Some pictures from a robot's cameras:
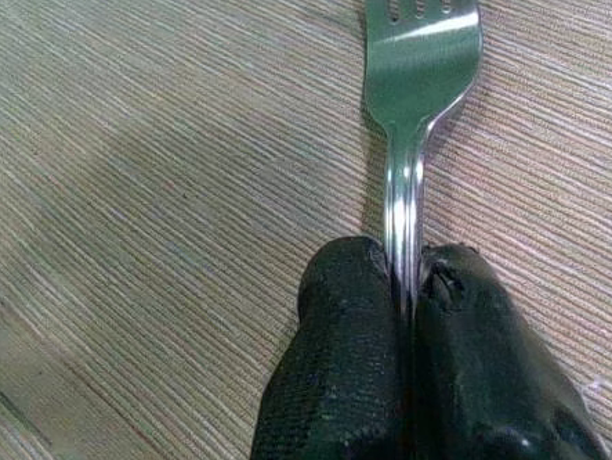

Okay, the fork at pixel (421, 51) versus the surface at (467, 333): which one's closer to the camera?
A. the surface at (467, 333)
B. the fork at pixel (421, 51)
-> A
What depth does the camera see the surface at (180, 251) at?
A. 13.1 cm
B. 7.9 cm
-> A
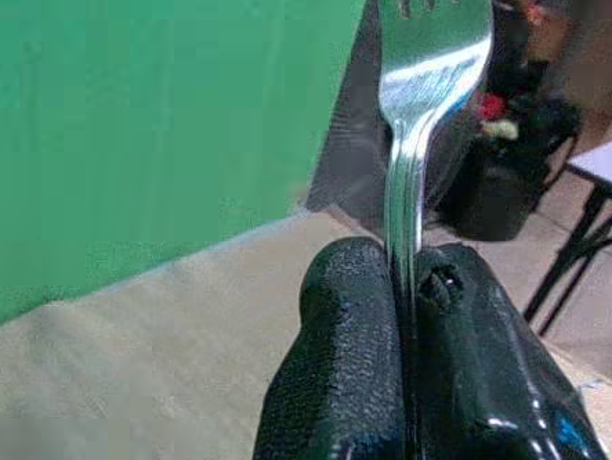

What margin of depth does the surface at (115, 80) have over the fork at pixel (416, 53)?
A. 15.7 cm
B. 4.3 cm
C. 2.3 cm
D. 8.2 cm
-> A
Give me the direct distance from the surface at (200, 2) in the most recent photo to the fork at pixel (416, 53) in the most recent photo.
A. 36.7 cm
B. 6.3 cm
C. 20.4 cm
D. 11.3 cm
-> C
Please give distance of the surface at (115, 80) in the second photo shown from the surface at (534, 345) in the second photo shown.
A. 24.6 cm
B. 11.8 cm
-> A
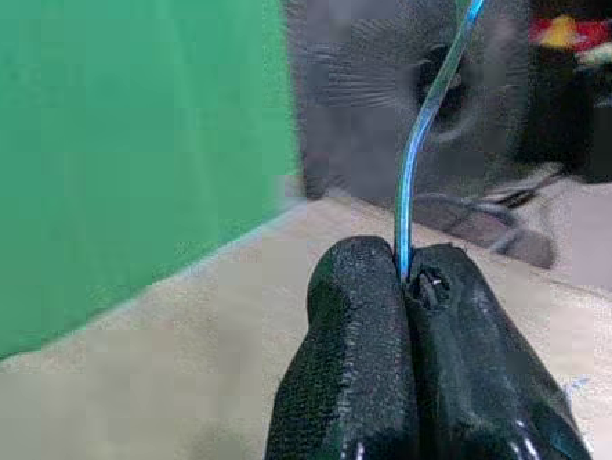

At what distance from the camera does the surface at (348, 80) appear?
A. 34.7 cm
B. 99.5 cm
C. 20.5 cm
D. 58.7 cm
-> D
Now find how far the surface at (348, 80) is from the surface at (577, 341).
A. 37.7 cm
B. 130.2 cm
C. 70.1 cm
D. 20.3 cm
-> A
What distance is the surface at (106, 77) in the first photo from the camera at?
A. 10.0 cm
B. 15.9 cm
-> B
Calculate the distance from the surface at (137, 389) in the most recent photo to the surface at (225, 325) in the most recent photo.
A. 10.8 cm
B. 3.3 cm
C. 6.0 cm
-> C
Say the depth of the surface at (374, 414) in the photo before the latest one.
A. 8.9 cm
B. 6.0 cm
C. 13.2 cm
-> B
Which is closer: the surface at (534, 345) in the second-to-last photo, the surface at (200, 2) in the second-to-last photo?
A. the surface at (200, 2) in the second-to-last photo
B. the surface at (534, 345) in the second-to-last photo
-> B
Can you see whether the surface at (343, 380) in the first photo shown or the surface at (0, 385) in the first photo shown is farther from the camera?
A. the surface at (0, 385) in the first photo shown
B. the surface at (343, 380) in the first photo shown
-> A
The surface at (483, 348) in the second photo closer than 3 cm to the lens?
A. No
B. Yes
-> A
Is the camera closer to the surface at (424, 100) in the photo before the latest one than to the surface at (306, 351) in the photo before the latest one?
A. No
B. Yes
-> A
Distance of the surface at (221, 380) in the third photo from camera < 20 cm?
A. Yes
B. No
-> B
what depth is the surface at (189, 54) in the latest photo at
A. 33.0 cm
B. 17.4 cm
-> A
